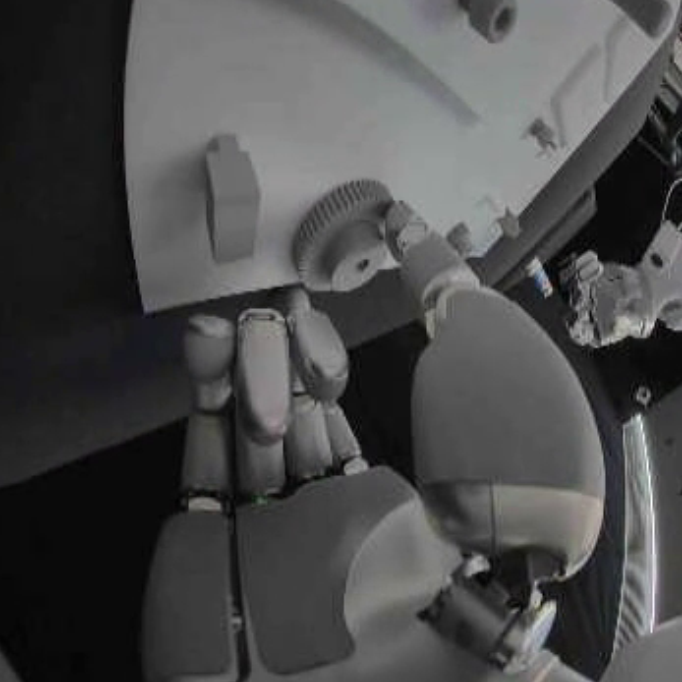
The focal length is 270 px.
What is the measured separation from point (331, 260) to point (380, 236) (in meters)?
0.026

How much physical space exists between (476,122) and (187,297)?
0.161m

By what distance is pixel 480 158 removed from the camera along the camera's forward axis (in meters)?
0.138

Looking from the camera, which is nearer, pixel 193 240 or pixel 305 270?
pixel 193 240

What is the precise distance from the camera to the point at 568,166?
247 mm

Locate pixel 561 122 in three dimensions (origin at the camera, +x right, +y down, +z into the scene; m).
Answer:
(0.172, -0.138, 0.133)

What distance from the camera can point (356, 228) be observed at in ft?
0.375

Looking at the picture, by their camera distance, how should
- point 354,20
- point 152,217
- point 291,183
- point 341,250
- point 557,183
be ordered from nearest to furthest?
point 354,20 → point 152,217 → point 291,183 → point 341,250 → point 557,183

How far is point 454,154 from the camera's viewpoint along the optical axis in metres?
0.124

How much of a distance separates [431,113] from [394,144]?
0.021m

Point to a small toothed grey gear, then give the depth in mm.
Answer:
(342,232), 114 mm

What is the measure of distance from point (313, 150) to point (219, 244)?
0.046 meters

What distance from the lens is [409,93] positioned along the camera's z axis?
81 millimetres

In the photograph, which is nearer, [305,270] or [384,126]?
[384,126]

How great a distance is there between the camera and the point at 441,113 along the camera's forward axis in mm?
95

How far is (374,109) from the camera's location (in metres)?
0.081

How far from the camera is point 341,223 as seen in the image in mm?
110

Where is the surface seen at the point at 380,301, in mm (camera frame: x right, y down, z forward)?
(39, -32, 262)
